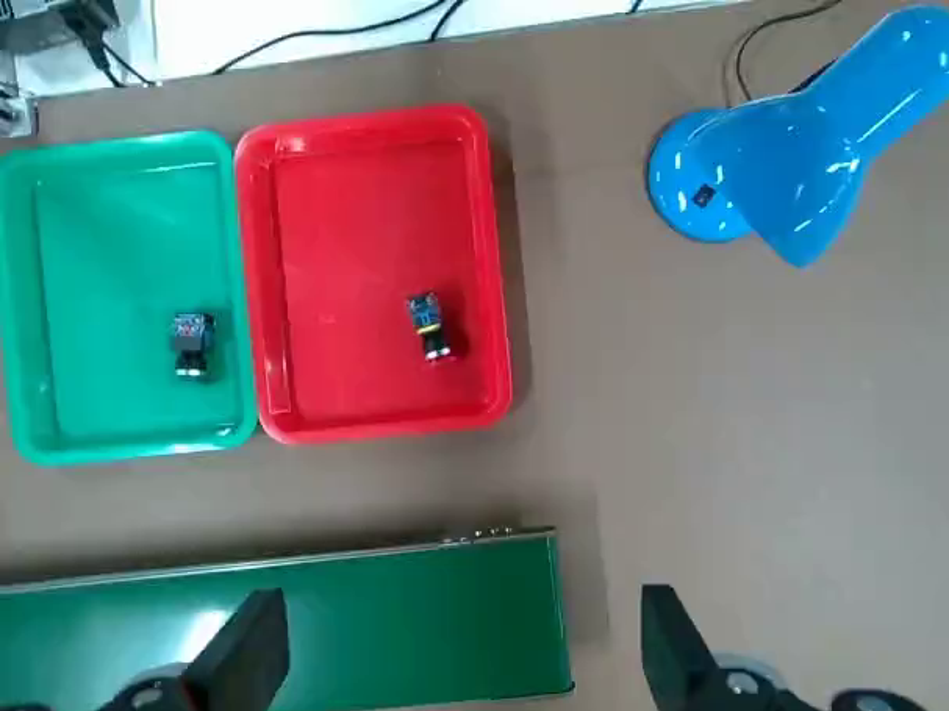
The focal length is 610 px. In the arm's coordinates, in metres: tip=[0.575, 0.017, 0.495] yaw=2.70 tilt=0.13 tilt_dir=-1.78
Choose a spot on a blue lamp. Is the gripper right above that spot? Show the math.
Blue lamp: pixel (773, 167)
Spot straight below the gripper: (511, 435)
Gap right in the picture ≈ 0.155 m
Gap up in the picture ≈ 0.173 m
Picture right, in the arm's axes = (cos(yaw), sin(yaw)) = (cos(2.70), sin(2.70)) = (-0.904, 0.427)
Picture up, in the arm's axes = (-sin(yaw), cos(yaw)) = (-0.427, -0.904)
Move = gap right · picture right + gap up · picture up = 0.155 · (-0.904, 0.427) + 0.173 · (-0.427, -0.904) = (-0.214, -0.090) m
New position = tip + move = (0.575, 0.017) + (-0.214, -0.090) = (0.361, -0.073) m
Length of the move = √((-0.214)² + (-0.090)²) = 0.232 m
Lined up (within 0.02 m)? 0.232 ≥ 0.02, so no
